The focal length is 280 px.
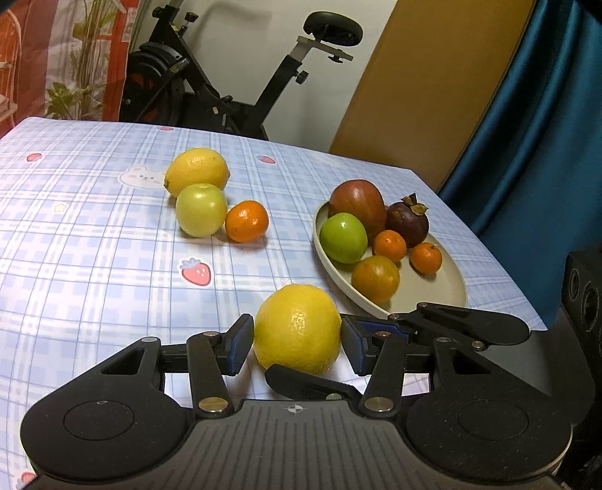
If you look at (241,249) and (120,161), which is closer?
(241,249)

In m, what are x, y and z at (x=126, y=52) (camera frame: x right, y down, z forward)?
(-0.648, -0.763, 0.725)

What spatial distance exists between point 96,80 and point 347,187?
101.3 cm

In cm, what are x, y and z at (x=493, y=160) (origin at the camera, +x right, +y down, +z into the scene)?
(50.1, -23.2, 55.7)

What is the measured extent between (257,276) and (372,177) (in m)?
0.359

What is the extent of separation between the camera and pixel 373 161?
0.677m

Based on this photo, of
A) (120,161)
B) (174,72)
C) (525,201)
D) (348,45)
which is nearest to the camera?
(120,161)

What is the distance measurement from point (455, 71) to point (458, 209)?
368 millimetres

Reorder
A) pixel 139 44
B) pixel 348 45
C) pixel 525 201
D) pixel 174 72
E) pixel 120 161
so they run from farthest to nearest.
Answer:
1. pixel 139 44
2. pixel 174 72
3. pixel 348 45
4. pixel 525 201
5. pixel 120 161

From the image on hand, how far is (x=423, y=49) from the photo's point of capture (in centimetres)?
46.9

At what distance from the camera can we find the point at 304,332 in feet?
0.465

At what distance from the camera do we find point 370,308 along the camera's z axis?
0.712ft

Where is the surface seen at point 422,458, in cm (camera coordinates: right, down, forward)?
(2.5, 4.0, 4.0)

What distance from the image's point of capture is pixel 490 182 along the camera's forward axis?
0.569 meters

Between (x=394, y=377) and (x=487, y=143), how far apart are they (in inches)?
28.80

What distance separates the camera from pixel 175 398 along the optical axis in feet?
0.454

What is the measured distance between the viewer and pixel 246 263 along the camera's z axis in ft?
0.788

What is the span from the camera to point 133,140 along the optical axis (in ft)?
1.092

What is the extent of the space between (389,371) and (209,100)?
91.2cm

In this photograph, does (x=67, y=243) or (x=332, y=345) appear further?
(x=67, y=243)

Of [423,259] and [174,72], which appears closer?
[423,259]

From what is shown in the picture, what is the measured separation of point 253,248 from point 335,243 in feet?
0.243

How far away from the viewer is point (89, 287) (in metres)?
0.166
